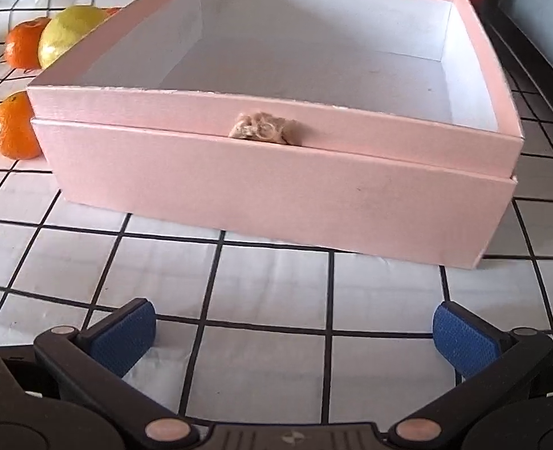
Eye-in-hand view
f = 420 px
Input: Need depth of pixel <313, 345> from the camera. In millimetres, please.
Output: 149 millimetres
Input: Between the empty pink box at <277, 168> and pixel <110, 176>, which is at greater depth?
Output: pixel <110, 176>
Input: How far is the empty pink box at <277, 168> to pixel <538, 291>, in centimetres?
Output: 12.3 centimetres
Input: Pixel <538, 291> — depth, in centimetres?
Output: 15.8 centimetres
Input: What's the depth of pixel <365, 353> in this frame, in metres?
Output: 0.146 metres
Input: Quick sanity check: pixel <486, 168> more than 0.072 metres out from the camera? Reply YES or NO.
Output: YES
